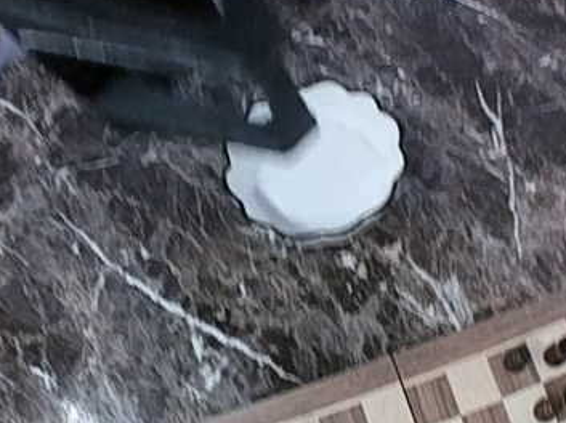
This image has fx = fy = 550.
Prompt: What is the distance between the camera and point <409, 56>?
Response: 19.5in.

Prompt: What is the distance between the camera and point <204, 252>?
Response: 17.3in.

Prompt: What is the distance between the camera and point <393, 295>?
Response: 15.5in.

